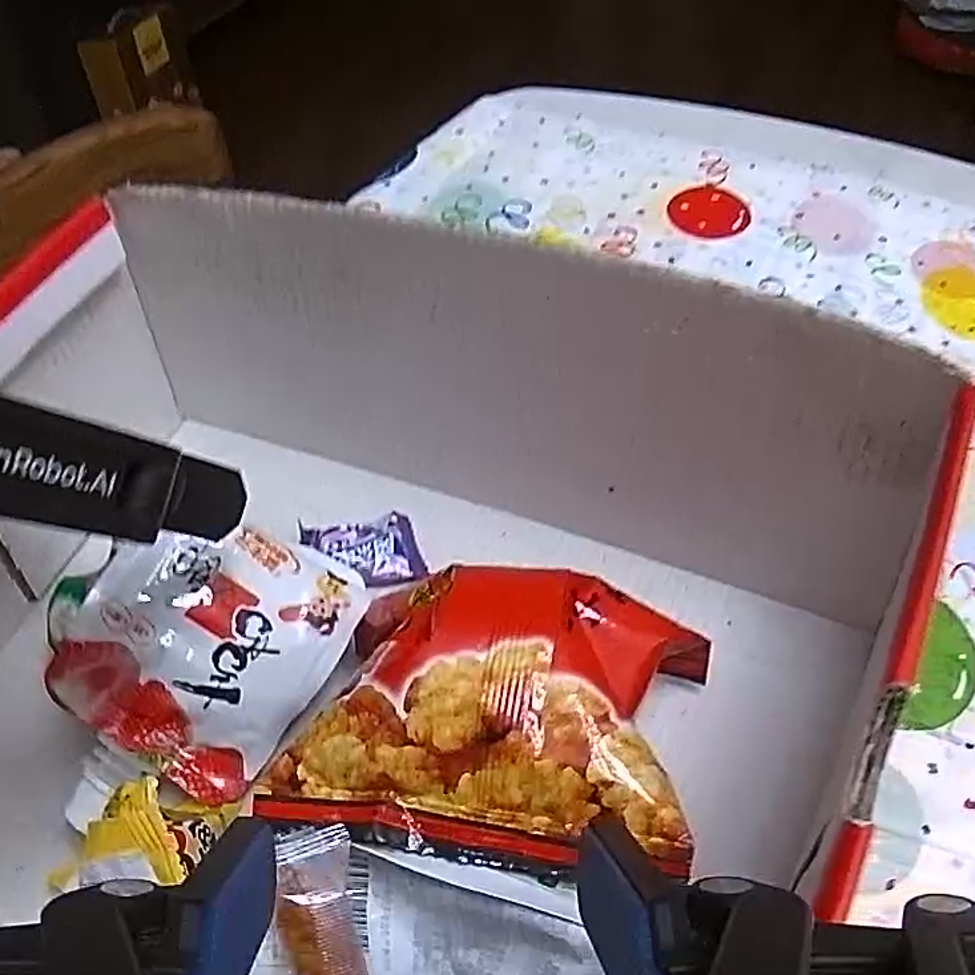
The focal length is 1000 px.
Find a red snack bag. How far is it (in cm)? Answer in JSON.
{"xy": [486, 733], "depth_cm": 22.2}
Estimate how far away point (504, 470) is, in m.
0.321
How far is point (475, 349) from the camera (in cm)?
28.7
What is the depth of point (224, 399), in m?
0.364
